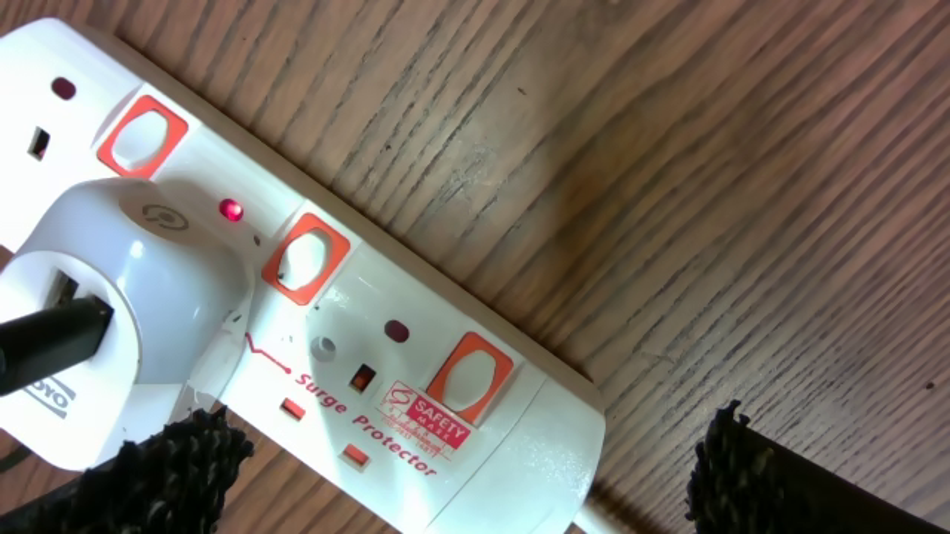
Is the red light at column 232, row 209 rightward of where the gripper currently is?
no
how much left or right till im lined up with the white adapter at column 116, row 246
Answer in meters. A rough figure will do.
left 0.07 meters
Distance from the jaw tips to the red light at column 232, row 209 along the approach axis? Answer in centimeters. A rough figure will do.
around 5 centimeters
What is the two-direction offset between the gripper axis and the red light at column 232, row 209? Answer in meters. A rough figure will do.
left 0.06 meters, up 0.03 meters
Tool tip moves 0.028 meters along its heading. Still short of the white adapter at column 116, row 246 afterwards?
no
